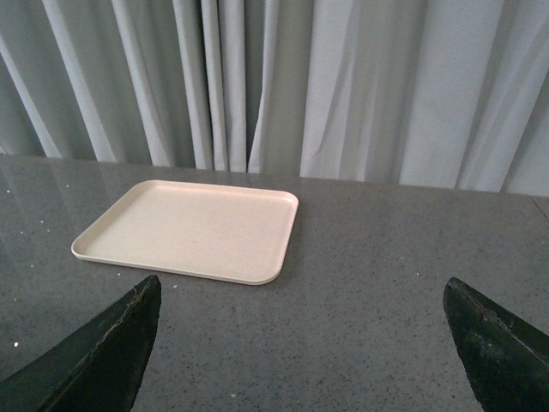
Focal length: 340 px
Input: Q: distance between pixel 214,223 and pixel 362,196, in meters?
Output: 0.271 meters
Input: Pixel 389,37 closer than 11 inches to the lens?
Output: Nope
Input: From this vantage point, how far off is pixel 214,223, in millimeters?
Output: 550 millimeters
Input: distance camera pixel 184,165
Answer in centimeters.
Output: 75.0 centimeters
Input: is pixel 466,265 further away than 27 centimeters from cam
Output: Yep
